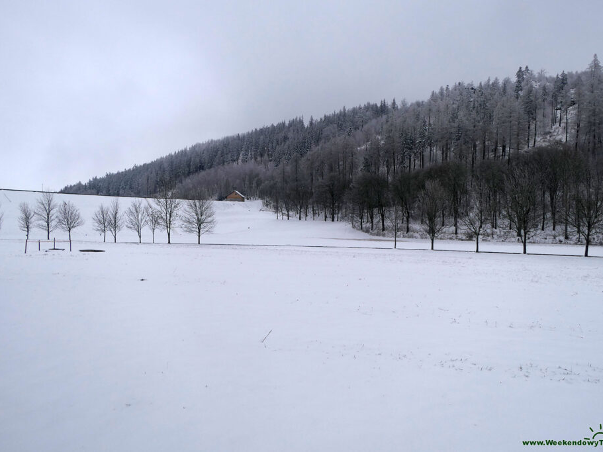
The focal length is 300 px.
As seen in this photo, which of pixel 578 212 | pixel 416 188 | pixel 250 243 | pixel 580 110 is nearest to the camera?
pixel 578 212

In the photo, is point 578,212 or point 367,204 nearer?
point 578,212

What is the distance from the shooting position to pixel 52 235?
2114 inches

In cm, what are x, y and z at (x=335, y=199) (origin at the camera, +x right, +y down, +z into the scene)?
(923, -708, 7917)

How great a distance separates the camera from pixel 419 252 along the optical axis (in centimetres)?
3358

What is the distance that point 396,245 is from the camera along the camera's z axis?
43562 millimetres

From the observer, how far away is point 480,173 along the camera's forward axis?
58437 mm

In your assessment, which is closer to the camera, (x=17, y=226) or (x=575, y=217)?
(x=575, y=217)

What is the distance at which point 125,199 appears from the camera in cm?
8042

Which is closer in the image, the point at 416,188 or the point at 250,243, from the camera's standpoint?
the point at 250,243

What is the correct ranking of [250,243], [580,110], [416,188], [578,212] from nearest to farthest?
1. [578,212]
2. [250,243]
3. [416,188]
4. [580,110]

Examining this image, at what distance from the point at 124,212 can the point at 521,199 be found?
6736 cm

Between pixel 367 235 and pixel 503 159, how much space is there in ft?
123

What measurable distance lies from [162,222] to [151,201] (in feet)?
87.3

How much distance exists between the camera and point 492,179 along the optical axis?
178 feet

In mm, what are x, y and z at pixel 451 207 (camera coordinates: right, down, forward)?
(30069, -3695, 58305)

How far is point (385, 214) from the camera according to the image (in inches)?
2655

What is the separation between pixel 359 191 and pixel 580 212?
39.7 meters

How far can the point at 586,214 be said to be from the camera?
30.6 m

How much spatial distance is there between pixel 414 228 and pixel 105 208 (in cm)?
6581

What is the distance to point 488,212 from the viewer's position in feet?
164

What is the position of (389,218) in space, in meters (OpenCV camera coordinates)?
(19.36, -1.57, 64.05)

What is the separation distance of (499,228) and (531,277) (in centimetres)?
3734
